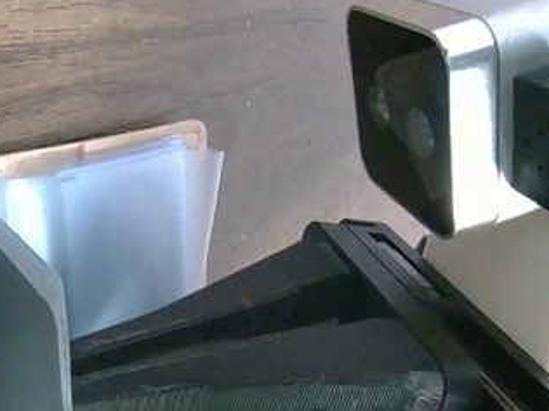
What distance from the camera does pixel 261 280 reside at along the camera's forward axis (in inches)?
6.21

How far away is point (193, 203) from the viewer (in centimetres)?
20.9

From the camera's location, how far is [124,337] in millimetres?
140

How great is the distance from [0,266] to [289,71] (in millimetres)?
194

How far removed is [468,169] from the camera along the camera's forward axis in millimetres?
129

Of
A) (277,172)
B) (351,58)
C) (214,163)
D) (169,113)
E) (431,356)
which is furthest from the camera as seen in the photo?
(277,172)

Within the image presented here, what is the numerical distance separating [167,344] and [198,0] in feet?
0.374

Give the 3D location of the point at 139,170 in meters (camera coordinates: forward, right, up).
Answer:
(0.179, -0.036, 0.009)

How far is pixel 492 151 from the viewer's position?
5.06 inches

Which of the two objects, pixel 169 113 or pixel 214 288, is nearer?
pixel 214 288

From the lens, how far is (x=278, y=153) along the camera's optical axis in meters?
0.284

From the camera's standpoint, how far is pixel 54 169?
150mm

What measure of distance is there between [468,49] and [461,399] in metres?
0.064

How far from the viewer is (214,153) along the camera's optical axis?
227 millimetres

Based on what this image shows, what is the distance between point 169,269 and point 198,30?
7.5 centimetres

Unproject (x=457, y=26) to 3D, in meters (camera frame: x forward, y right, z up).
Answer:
(0.122, 0.031, 0.030)

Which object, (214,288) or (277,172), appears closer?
(214,288)

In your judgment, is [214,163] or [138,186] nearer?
[138,186]

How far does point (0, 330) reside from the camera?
11.5 centimetres

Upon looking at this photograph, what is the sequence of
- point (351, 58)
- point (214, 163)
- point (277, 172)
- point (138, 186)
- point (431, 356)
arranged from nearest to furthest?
point (431, 356) < point (351, 58) < point (138, 186) < point (214, 163) < point (277, 172)

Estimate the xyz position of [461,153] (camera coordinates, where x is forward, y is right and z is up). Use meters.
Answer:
(0.128, 0.033, 0.009)

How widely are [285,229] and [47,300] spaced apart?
0.206m

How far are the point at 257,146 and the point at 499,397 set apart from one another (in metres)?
0.151
